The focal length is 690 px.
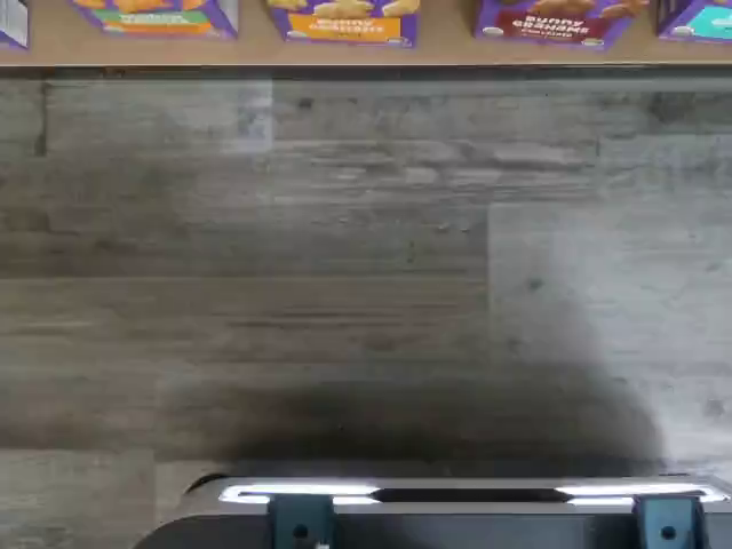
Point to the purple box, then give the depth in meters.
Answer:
(559, 22), 0.649 meters

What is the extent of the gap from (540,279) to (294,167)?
311 mm

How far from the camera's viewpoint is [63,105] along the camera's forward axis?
0.800 metres

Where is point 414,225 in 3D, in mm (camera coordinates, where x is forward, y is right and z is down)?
(792, 45, -70)

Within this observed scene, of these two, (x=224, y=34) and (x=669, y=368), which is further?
(x=669, y=368)

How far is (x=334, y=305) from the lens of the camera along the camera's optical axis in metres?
0.796

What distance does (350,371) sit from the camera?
796 millimetres

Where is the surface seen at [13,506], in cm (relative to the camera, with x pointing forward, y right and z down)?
(80.4, -42.1, 25.4)

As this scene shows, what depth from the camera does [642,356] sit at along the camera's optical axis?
78.8 centimetres

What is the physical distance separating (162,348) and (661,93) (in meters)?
0.638

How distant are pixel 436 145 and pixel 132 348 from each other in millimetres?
422

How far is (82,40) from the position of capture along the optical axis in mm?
723

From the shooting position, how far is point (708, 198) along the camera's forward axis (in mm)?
784

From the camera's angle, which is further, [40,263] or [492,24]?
[40,263]

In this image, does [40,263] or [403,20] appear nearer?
[403,20]

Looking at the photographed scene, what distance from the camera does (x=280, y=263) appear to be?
0.797 metres

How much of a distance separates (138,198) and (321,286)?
0.234 metres

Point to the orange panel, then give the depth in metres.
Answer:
(344, 25), 0.660 metres

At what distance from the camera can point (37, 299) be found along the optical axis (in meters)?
0.803
